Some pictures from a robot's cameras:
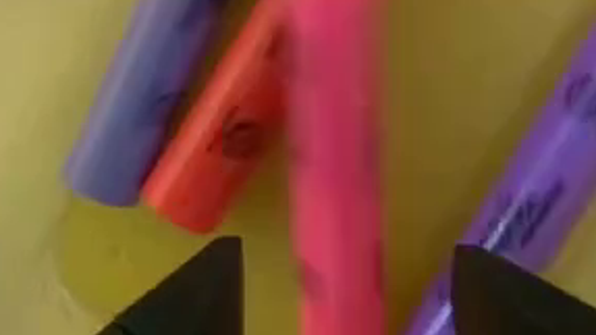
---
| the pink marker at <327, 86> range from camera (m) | 0.11 |
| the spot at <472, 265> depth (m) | 0.10 |
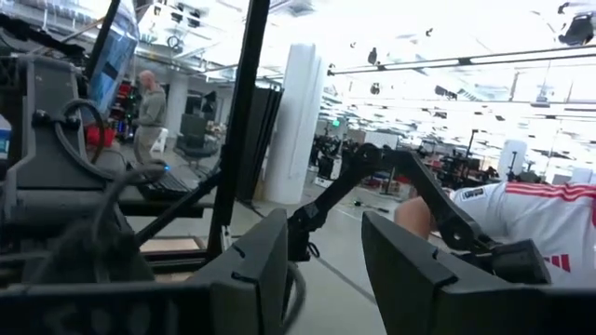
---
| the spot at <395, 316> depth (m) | 0.08 |
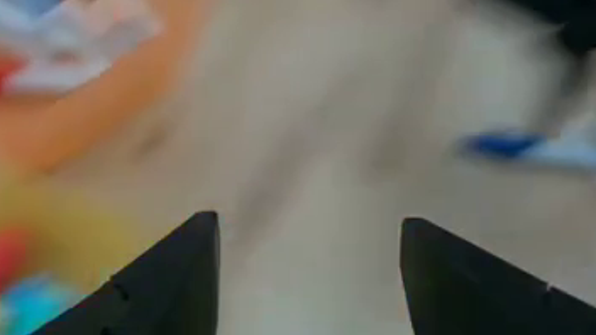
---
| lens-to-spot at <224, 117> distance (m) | 0.30 |
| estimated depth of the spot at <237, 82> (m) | 0.30 |
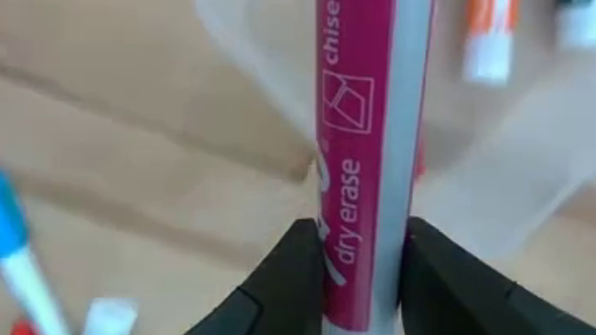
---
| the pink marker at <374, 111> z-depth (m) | 0.08 |
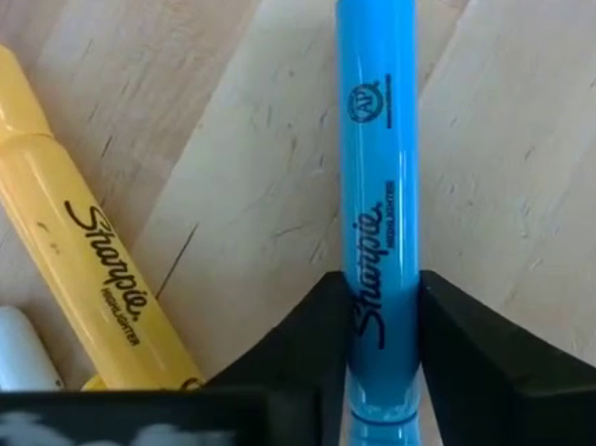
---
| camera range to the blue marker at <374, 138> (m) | 0.09 |
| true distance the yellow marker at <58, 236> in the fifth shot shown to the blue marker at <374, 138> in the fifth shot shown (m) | 0.07 |
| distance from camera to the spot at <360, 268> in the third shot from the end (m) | 0.28 |
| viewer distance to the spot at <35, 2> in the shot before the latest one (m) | 0.21 |
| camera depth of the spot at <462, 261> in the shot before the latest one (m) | 0.08 |
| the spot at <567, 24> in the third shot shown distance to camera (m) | 0.22 |
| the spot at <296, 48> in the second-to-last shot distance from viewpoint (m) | 0.21 |
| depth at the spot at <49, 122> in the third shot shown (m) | 0.27 |
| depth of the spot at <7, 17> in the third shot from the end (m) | 0.28 |
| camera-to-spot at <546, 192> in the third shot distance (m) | 0.32 |
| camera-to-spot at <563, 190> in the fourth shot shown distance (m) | 0.23 |
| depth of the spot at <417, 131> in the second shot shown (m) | 5.27 |
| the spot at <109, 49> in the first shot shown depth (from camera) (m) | 0.15 |
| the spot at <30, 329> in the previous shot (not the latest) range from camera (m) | 0.23 |
